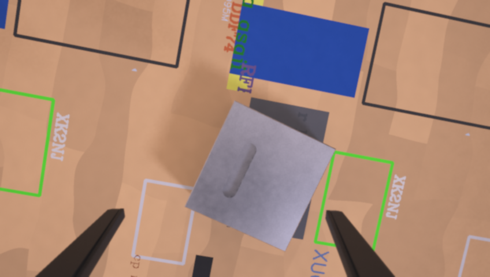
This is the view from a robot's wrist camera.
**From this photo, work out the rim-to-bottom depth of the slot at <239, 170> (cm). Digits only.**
0.3

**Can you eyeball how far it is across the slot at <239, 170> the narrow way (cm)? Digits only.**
0.8

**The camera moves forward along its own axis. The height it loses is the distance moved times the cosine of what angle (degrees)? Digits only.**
5

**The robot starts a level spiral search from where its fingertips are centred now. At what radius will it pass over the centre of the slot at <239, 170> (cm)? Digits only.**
1.0

